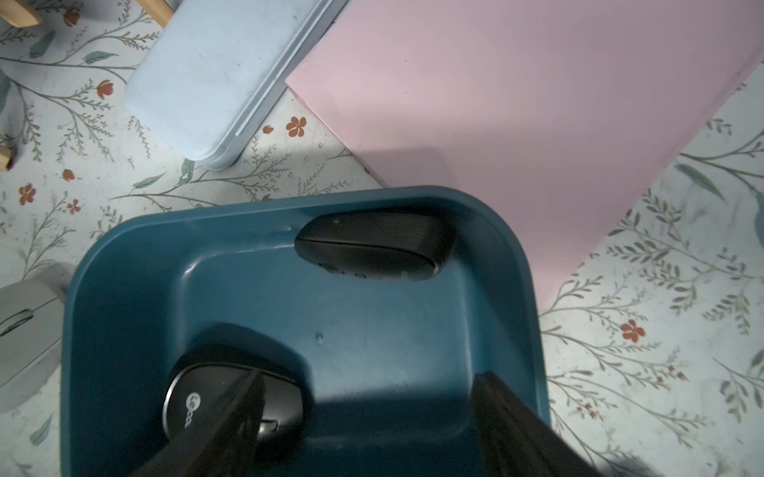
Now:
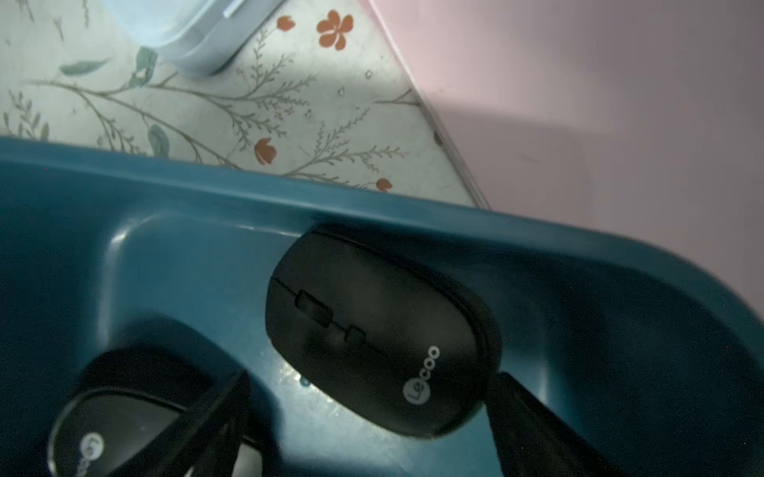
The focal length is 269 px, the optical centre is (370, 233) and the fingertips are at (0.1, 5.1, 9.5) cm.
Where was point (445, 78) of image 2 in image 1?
[360, 138]
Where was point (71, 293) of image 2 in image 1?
[161, 317]
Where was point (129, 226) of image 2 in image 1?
[190, 268]
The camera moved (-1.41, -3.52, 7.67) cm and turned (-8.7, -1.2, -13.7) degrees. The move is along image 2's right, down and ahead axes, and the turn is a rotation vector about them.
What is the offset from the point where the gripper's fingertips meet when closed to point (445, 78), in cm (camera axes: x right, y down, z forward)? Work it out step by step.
In image 1: (360, 138)
Lens distortion: small, but non-square pixels can throw off triangulation
Depth ≈ 10.5 cm
Right of the camera ≈ 2.9 cm
Down from the camera ≈ -5.7 cm
Offset = (right, down, depth) − fingertips = (2.9, -5.7, 10.5) − (0.1, 5.1, 9.5) = (2.8, -10.8, 1.0) cm
If I closed now, would that point be between the fingertips? no
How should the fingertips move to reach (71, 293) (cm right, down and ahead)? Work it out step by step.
In image 1: (161, 317)
Lens distortion: small
Without the rotation = (161, 317) rotated by (8.7, 1.2, 13.7) degrees = (165, 225)
Parallax in x = 165 − 71 = 94 px
Pixels from centre = 165 − 370 = -205 px
Depth = (focal length × move right − pixels from centre × move ahead) ÷ parallax = (269 × (-1.41) − (-205) × 7.67) ÷ 94 = (-379.29 − (-1572.35)) ÷ 94 = 1193.06 ÷ 94 = 12.7 cm
Right of the camera ≈ -14.2 cm
Down from the camera ≈ 2.7 cm
Offset = (right, down, depth) − fingertips = (-14.2, 2.7, 12.7) − (0.1, 5.1, 9.5) = (-14.3, -2.4, 3.2) cm
If I closed now, would that point be between the fingertips? no
